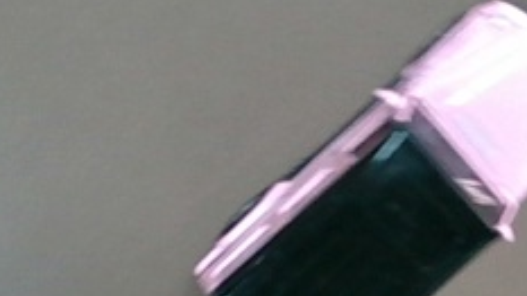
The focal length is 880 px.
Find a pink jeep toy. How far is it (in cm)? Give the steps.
Position in the image: (351, 240)
Edges: (338, 136), (456, 273)
Size in pixels = sqrt((456 - 338)^2 + (273 - 136)^2) = 181 px
True size: about 5.4 cm
Depth = focal length * true size / size in pixels = 880 * 5.4 / 181 = 26.3 cm
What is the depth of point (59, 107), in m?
0.27
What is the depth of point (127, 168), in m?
0.27
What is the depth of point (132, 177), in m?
0.27
